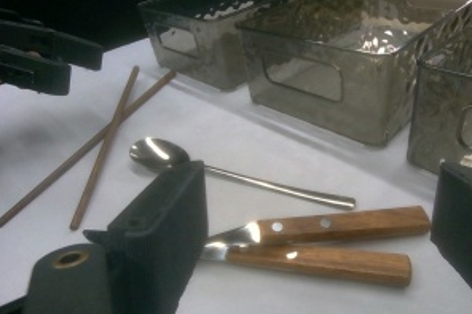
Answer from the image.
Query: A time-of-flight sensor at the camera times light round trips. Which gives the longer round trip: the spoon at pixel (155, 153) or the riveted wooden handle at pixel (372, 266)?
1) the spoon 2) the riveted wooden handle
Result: 1)
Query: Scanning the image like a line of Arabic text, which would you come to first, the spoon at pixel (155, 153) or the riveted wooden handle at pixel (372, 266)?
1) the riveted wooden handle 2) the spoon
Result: 1)
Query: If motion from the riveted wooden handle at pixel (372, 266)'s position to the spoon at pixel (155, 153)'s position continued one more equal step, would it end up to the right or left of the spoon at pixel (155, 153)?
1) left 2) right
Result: 1)
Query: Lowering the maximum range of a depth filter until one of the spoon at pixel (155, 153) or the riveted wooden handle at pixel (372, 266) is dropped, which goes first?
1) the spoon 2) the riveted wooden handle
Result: 1)
